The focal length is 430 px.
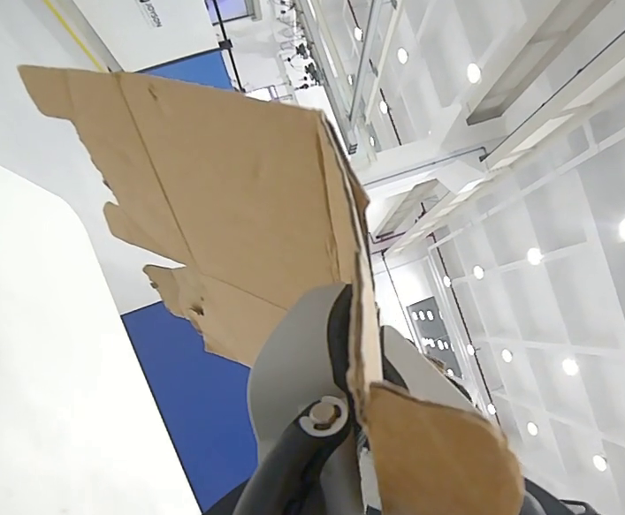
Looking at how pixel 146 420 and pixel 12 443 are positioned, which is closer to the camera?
pixel 12 443

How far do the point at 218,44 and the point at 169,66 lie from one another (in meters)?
0.503

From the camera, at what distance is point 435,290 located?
7.459 meters

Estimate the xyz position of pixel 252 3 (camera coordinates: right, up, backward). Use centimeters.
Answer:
(-76.1, 333.0, -632.0)

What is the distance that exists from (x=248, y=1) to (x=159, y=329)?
6300mm

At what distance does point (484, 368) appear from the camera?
6808mm

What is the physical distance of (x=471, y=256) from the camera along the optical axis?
6.415 meters

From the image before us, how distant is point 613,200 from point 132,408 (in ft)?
14.316

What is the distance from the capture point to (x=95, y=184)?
2.912m

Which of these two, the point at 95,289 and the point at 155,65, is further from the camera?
the point at 155,65

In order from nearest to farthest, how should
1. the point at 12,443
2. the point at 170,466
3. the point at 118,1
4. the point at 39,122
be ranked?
the point at 12,443 → the point at 170,466 → the point at 39,122 → the point at 118,1

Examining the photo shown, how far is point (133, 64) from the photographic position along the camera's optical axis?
170.06 inches

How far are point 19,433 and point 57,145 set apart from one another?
2.548 m

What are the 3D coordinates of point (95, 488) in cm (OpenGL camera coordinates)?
(-23.7, -24.9, -46.4)

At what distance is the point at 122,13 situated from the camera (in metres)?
3.786

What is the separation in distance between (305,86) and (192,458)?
21.440 ft

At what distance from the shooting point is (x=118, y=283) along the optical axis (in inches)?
102.09

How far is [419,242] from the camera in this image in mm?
7543

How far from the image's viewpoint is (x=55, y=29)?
3292 millimetres

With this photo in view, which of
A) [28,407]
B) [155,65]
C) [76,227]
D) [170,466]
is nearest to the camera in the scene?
[28,407]

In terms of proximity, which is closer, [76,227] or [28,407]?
[28,407]

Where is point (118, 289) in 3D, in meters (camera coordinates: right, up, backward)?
(-1.071, -0.187, -2.575)

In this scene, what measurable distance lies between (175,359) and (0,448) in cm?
73.4
